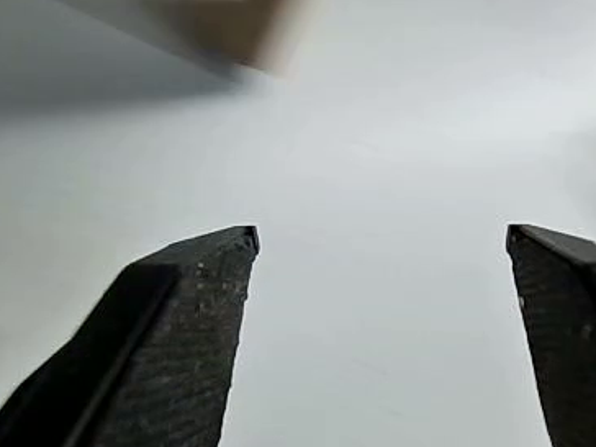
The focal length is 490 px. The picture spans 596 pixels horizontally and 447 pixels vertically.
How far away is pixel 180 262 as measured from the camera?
0.076 m

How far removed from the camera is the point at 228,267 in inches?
3.53

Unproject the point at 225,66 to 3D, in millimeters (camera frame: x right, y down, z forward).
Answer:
(-26, -58, 185)

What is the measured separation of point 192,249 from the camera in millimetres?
85

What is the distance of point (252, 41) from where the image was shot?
7.56 inches

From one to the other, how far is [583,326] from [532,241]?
2.2 cm

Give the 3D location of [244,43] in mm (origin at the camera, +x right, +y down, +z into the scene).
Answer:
(-20, -69, 192)

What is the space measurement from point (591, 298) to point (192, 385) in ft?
0.190

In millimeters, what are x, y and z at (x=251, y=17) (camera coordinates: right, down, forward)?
(-17, -78, 189)

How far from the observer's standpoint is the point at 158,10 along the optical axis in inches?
6.99

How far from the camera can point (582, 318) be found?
6.5 cm

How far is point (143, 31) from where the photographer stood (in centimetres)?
17.2

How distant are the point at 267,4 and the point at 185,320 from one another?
0.142 meters

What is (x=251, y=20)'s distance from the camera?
0.189 metres

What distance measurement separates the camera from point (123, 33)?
168 mm
